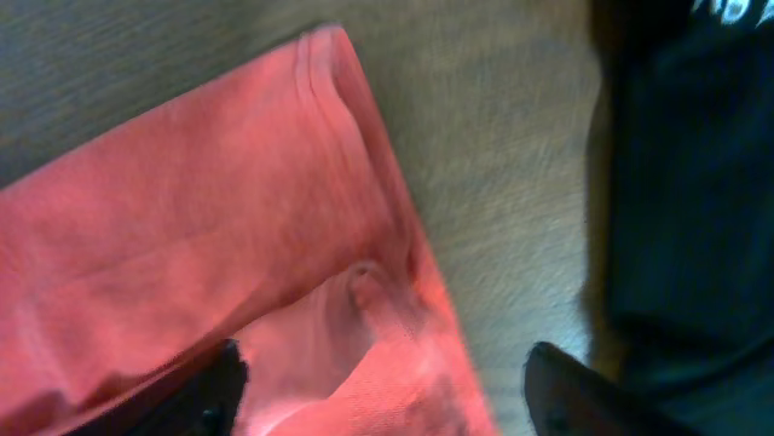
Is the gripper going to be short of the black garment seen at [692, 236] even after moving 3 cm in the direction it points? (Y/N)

Y

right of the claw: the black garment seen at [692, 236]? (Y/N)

Y

